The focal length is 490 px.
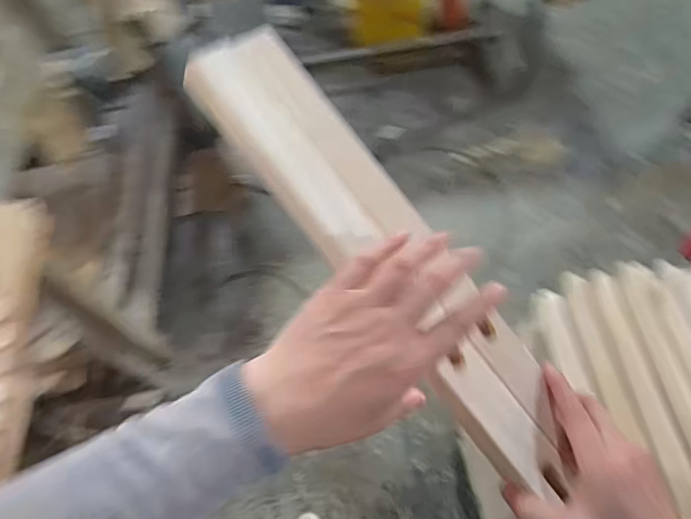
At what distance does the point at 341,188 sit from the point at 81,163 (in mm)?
1262

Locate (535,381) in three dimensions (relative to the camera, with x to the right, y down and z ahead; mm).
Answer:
(137, 87, 344)

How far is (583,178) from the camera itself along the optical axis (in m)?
1.445

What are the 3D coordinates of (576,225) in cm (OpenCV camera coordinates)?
(70.8, -10.3, 145.8)

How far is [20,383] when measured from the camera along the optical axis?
23.64 inches

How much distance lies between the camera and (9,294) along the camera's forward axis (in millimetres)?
669

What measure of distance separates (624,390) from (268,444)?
0.555 m

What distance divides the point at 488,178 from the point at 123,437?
1.474 metres

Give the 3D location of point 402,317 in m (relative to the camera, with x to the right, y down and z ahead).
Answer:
(0.031, 0.031, 0.262)

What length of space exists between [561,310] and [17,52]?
103.6 cm

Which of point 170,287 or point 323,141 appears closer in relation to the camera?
point 323,141

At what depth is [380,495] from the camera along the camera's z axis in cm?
121.1

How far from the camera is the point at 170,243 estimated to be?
151.5 cm

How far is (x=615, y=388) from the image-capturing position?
0.617m

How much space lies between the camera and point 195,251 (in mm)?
1529

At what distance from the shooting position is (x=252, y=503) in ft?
4.044

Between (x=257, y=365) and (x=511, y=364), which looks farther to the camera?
(x=511, y=364)

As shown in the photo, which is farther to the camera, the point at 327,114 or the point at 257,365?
the point at 327,114

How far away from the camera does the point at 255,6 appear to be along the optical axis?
2.169 m

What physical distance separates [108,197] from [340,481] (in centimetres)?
97.0

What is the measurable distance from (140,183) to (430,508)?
4.017ft

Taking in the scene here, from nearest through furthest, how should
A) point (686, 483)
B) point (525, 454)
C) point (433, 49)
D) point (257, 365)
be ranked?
point (257, 365)
point (525, 454)
point (686, 483)
point (433, 49)

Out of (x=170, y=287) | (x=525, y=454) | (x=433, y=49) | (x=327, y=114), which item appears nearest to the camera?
(x=525, y=454)
